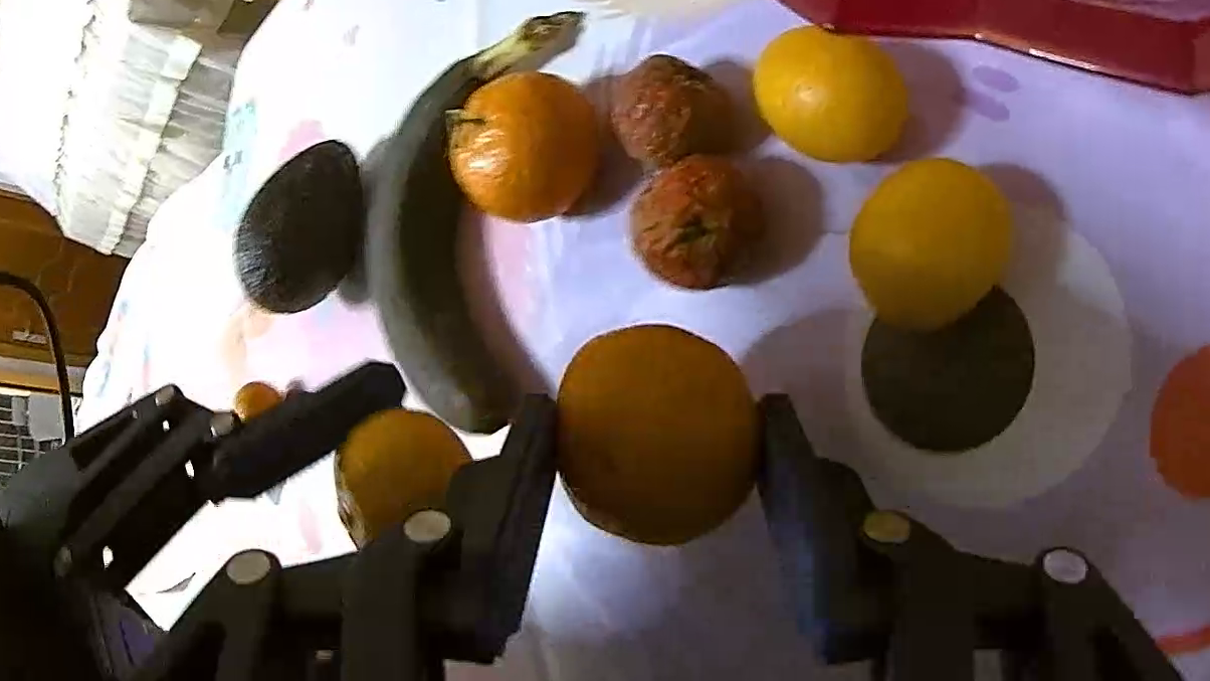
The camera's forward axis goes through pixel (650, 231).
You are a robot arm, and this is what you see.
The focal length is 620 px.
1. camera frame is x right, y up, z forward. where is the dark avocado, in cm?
(-14.9, 0.5, 22.7)
